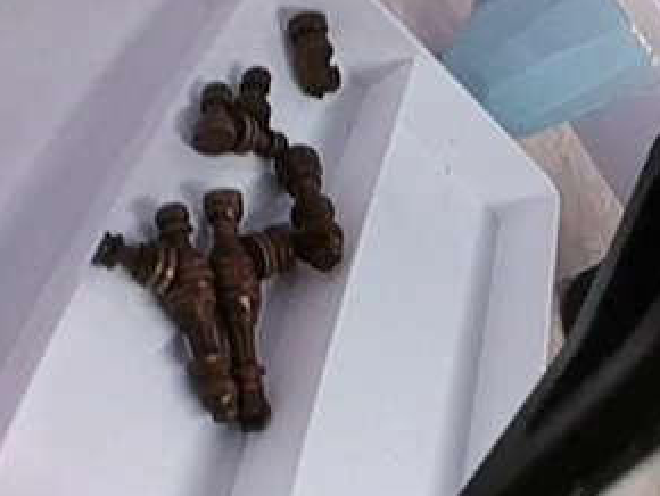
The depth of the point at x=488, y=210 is 15.7 inches.
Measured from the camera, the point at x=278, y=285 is 10.9 inches away.
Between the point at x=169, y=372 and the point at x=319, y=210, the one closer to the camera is the point at x=169, y=372.
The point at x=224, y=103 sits 11.3 inches from the camera.
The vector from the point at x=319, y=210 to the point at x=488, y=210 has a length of 5.6 inches.
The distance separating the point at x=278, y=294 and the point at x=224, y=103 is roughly 2.8 inches.
